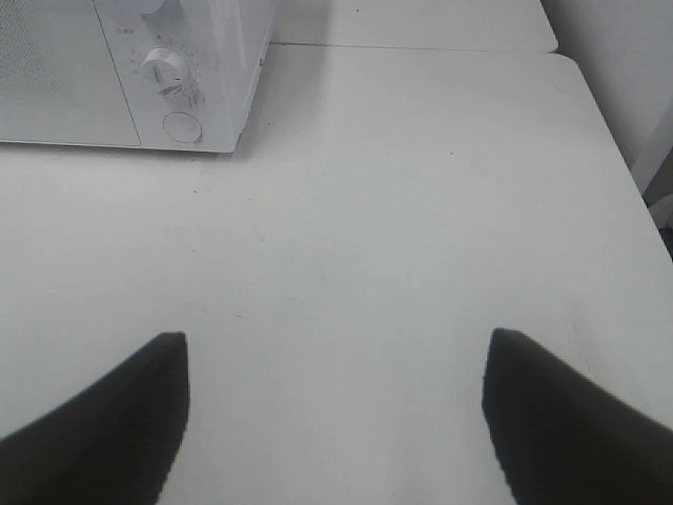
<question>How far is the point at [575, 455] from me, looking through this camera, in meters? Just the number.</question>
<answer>0.083</answer>
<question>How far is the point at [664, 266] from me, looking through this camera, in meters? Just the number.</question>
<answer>0.455</answer>
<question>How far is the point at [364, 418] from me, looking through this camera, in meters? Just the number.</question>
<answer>0.362</answer>
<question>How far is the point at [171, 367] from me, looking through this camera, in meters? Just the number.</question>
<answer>0.107</answer>
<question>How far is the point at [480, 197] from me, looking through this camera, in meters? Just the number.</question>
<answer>0.510</answer>
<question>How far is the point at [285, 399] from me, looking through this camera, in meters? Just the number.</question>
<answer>0.372</answer>
